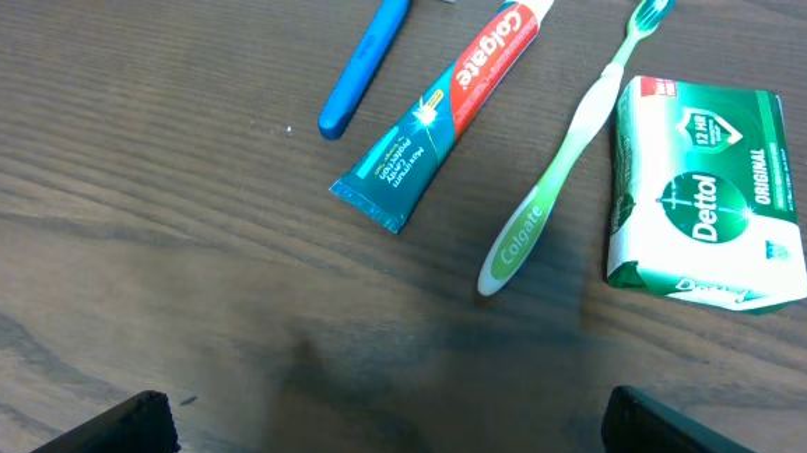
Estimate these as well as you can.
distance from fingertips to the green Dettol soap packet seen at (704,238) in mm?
About 129 mm
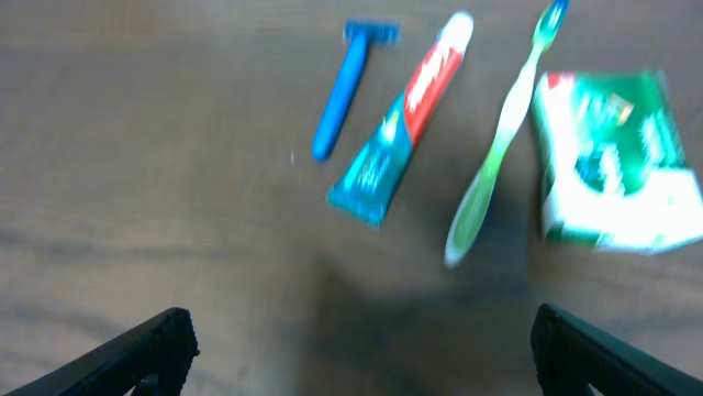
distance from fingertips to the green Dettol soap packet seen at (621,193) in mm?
About 132 mm
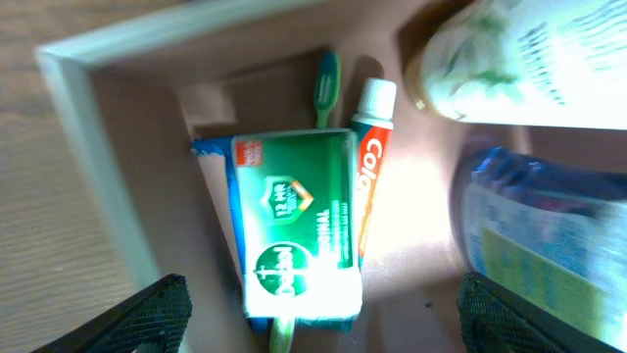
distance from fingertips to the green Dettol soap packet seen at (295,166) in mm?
About 54 mm
